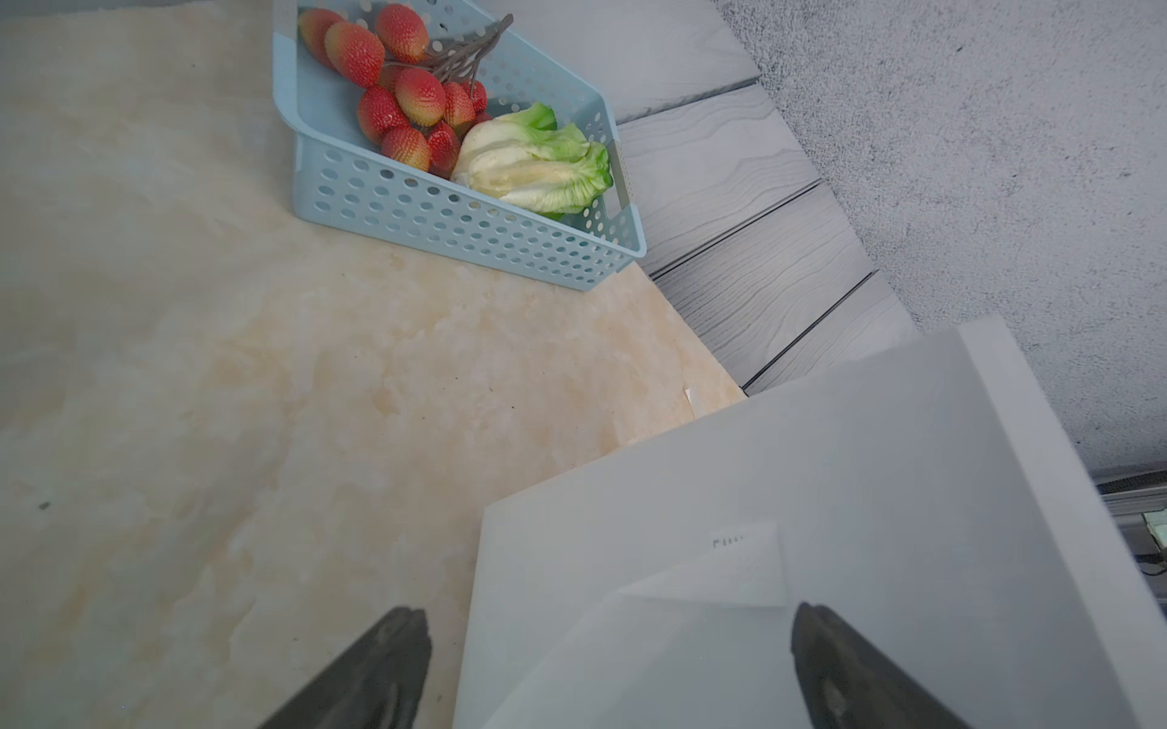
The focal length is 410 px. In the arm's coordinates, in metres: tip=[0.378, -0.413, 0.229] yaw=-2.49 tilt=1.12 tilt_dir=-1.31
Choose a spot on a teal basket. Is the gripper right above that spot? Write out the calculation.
Teal basket: pixel (362, 193)
Going straight down, the gripper lands at: (377, 620)
Offset right in the image ≈ -0.078 m
Offset up in the image ≈ 0.221 m
Image right, in the arm's axes = (cos(yaw), sin(yaw)) = (cos(-2.49), sin(-2.49)) = (-0.795, -0.606)
Image up, in the arm's axes = (-sin(yaw), cos(yaw)) = (0.606, -0.795)
Move = offset right · image right + offset up · image up = -0.078 · (-0.795, -0.606) + 0.221 · (0.606, -0.795) = (0.196, -0.128) m
Goal = tip + move = (0.378, -0.413) + (0.196, -0.128) = (0.574, -0.541) m
Length of the move = √(0.196² + (-0.128)²) = 0.234 m
Lined up (within 0.02 m)? 0.234 ≥ 0.02, so no
